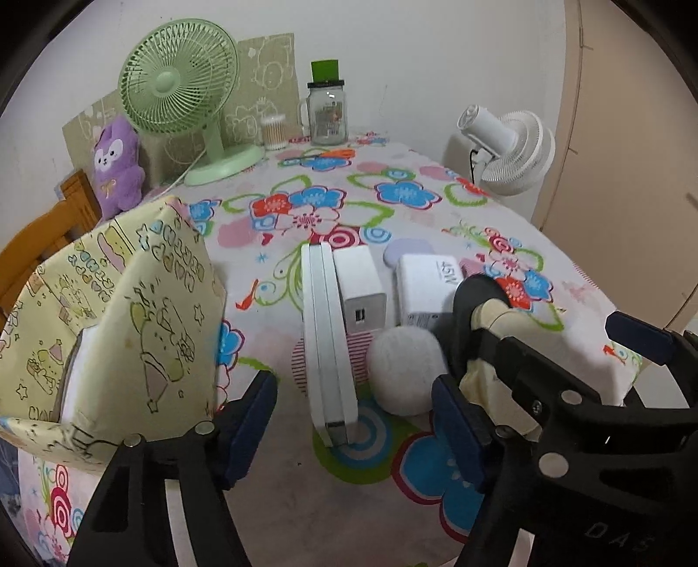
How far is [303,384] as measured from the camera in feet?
0.510

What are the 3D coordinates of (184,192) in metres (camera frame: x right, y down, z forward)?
(-0.304, -0.206, 0.388)

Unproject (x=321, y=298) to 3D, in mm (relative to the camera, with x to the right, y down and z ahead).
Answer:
(-16, -3, 145)

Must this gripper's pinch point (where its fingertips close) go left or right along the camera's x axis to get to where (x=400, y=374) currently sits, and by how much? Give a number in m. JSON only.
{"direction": "right", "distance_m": 0.026}

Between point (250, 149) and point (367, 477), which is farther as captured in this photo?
point (250, 149)

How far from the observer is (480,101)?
1.957 feet

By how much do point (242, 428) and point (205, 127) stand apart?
52.7 cm

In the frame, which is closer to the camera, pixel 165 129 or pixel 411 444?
pixel 411 444

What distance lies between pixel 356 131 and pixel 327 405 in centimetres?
63.9

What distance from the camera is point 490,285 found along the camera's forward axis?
0.480 feet

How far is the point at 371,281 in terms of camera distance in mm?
160

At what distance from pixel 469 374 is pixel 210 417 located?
0.146 meters

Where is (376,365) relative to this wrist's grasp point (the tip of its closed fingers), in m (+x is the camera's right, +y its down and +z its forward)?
(0.014, -0.002, 0.013)

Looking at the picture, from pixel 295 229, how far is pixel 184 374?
18.9cm

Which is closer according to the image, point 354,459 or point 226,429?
point 226,429

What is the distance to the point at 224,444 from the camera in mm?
66

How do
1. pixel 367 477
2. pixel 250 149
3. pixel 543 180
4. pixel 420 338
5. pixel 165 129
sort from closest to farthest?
pixel 367 477 < pixel 420 338 < pixel 165 129 < pixel 250 149 < pixel 543 180

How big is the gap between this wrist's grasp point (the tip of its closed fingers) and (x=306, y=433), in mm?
44

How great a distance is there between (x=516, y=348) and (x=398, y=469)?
8.6 centimetres

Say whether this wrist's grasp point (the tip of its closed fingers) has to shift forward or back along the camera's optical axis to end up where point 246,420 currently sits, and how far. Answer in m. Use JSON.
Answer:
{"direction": "back", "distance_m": 0.051}

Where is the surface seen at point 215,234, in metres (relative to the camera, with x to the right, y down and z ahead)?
(-0.154, -0.080, 0.270)

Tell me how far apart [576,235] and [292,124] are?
1170mm

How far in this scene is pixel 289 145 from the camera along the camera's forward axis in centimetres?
49.8

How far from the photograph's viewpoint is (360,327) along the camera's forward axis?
0.572ft

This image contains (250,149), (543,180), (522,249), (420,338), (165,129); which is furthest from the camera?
(543,180)

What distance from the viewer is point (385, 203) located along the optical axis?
0.293 m

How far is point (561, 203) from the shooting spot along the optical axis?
0.852 m
